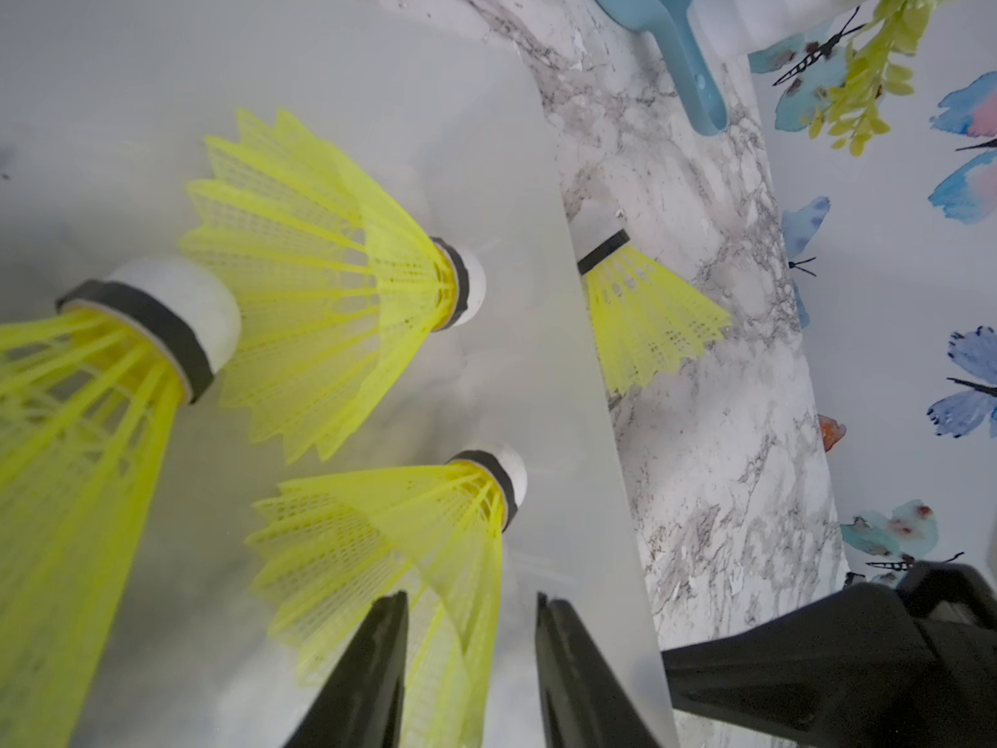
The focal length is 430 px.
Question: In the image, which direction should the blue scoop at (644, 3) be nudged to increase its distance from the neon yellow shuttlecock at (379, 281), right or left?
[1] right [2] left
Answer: [1] right

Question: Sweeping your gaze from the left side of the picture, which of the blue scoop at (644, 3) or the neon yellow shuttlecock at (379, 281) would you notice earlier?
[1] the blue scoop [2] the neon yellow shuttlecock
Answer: [2] the neon yellow shuttlecock

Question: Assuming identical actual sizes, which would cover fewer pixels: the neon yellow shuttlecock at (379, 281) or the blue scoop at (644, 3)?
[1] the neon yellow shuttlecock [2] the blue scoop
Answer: [2] the blue scoop

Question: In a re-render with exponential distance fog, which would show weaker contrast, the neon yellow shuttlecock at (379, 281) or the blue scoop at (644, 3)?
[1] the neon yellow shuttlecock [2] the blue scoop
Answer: [2] the blue scoop

